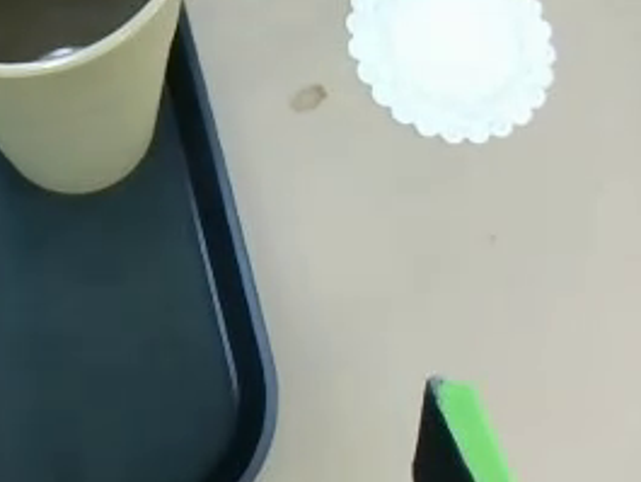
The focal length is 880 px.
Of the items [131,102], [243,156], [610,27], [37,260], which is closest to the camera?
[131,102]

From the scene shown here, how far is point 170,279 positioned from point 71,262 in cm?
4.0

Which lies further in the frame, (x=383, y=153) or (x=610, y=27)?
(x=610, y=27)

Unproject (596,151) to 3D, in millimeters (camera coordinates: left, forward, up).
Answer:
(-127, 388, 38)

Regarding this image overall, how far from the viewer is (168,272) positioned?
0.341 metres

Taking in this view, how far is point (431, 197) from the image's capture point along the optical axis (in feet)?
1.219

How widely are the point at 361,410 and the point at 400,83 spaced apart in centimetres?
14.0

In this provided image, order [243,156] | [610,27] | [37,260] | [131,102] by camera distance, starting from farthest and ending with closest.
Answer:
1. [610,27]
2. [243,156]
3. [37,260]
4. [131,102]

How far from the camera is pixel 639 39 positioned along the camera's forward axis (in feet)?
1.324

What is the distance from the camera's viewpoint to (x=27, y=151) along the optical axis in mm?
271

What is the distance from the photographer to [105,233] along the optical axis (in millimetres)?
340

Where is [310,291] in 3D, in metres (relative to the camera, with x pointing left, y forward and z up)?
(0.004, 0.356, -0.021)

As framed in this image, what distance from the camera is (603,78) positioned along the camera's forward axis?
1.300ft

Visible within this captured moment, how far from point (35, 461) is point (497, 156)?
0.230 meters

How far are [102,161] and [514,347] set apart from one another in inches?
7.35

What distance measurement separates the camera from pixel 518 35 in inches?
15.43

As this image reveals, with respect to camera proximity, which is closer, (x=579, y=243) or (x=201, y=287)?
(x=201, y=287)

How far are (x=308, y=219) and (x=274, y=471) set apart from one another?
10.3cm

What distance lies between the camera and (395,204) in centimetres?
36.8

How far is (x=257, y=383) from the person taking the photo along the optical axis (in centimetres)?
33.3

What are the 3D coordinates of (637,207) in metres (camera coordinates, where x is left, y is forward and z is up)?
(-0.146, 0.387, 0.013)

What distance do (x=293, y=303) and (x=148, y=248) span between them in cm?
6.2
